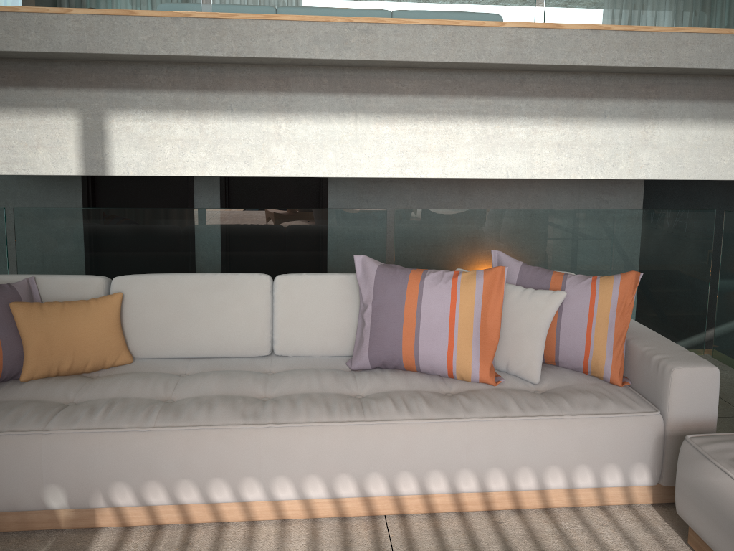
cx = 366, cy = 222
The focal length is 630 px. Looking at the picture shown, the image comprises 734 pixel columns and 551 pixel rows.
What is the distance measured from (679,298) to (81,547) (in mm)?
3687

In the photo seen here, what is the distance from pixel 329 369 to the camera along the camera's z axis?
2.82 meters

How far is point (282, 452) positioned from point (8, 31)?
7.22ft

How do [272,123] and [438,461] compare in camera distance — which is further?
[272,123]

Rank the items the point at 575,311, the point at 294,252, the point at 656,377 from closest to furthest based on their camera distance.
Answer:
the point at 656,377
the point at 575,311
the point at 294,252

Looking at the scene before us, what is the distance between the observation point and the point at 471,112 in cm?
338

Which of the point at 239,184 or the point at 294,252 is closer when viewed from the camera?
the point at 294,252

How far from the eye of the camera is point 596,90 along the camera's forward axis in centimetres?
342

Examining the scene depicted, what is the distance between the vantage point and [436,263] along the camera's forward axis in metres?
3.99

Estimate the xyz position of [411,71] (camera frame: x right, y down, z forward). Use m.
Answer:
(0.23, -0.79, 3.32)

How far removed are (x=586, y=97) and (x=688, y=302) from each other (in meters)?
1.70

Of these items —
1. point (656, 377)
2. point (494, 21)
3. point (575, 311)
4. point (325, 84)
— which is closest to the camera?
point (656, 377)

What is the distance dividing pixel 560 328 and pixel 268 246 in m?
1.86

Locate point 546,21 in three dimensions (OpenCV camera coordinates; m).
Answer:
(0.93, -1.04, 3.26)

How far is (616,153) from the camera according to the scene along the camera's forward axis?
3.48 meters

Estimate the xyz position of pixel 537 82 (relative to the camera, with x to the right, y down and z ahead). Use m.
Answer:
(0.91, -0.75, 3.39)

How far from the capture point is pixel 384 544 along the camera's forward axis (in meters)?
2.21

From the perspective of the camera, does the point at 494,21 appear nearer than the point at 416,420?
No

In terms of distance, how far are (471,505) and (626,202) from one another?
3.60 m

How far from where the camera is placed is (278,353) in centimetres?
293

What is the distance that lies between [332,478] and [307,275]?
101 cm

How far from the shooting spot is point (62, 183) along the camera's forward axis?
4.83 m

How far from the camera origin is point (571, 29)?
3074mm
